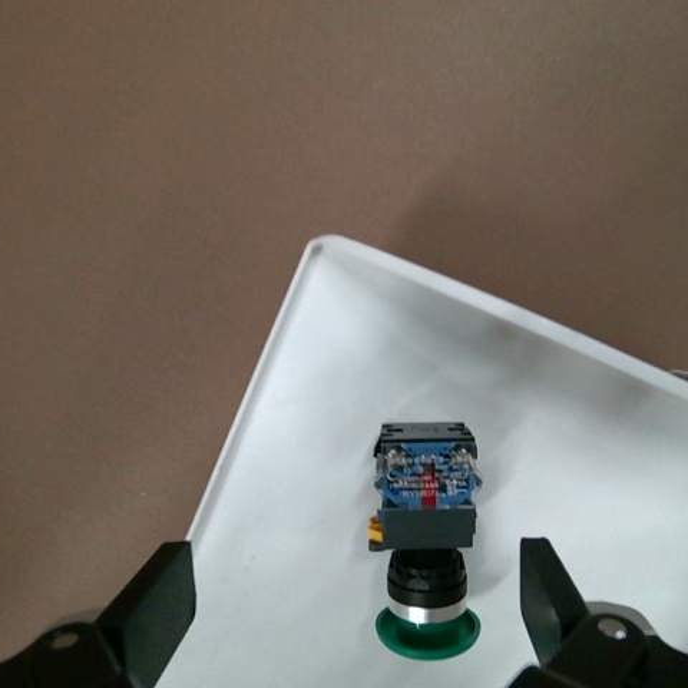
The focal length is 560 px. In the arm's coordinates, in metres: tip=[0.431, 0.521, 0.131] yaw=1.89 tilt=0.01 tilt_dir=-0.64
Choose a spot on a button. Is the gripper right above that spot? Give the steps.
Button: pixel (426, 538)
Going straight down, the gripper lands at: (368, 466)
Gap right in the picture ≈ 0.023 m
Gap up in the picture ≈ -0.014 m
Picture right, in the arm's axes = (cos(yaw), sin(yaw)) = (cos(1.89), sin(1.89)) = (-0.314, 0.949)
Picture up, in the arm's axes = (-sin(yaw), cos(yaw)) = (-0.949, -0.314)
Move = gap right * picture right + gap up * picture up = 0.023 * (-0.314, 0.949) + (-0.014) * (-0.949, -0.314) = (0.006, 0.026) m
Goal = tip + move = (0.431, 0.521) + (0.006, 0.026) = (0.437, 0.547) m
Length of the move = sqrt(0.006^2 + 0.026^2) = 0.027 m
Lined up (within 0.02 m)? 0.027 >= 0.02, so no
